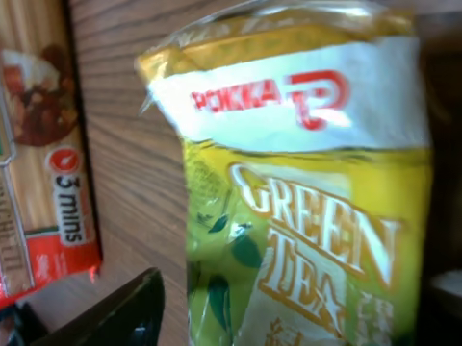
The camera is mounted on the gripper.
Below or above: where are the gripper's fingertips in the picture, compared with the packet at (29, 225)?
below

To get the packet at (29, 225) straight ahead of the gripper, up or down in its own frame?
down

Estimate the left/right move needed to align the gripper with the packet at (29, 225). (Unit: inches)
left 6.1 inches

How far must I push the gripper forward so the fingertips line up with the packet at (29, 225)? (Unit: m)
0.093 meters

